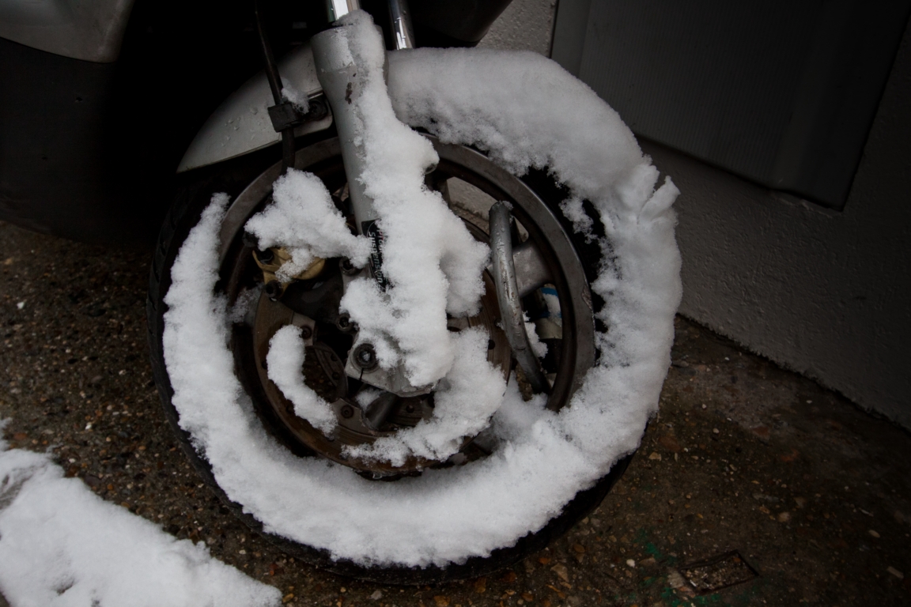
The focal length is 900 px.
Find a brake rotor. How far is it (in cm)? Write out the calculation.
Pixel: (349, 389)
Edge pixels: (262, 385), (508, 372)
Apparent size = √((508 − 262)² + (385 − 372)²) = 246 px
Actual size ≈ 26.4 cm
Distance = focal length × actual size / apparent size = 900 × 26.4 / 246 = 96.6 cm
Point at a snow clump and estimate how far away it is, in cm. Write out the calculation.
Pixel: (305, 224)
Edge pixels: (273, 202), (363, 265)
Apparent size = √((363 − 273)² + (265 − 202)²) = 110 px
Actual size ≈ 10.6 cm
Distance = focal length × actual size / apparent size = 900 × 10.6 / 110 = 86.7 cm
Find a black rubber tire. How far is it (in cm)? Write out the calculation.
Pixel: (321, 558)
Edge pixels: (168, 216), (535, 551)
Apparent size = √((535 − 168)² + (551 − 216)²) = 497 px
Actual size ≈ 51.2 cm
Distance = focal length × actual size / apparent size = 900 × 51.2 / 497 = 92.7 cm
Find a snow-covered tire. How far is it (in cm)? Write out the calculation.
Pixel: (606, 262)
Edge pixels: (195, 466), (672, 200)
Apparent size = √((672 − 195)² + (466 − 200)²) = 546 px
Actual size ≈ 53.9 cm
Distance = focal length × actual size / apparent size = 900 × 53.9 / 546 = 88.8 cm
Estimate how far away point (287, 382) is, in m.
0.938
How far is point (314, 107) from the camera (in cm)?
86.9
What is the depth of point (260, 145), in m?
0.882
